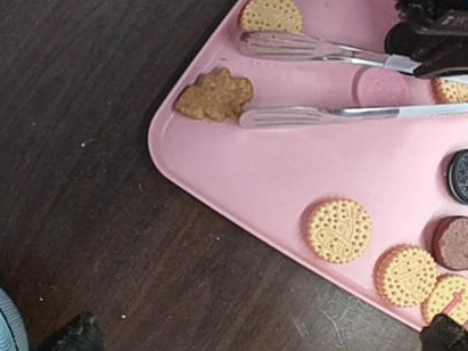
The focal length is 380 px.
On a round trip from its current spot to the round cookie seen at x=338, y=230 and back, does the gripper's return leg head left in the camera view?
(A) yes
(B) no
(A) yes

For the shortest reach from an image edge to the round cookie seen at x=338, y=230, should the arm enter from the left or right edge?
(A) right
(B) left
(A) right

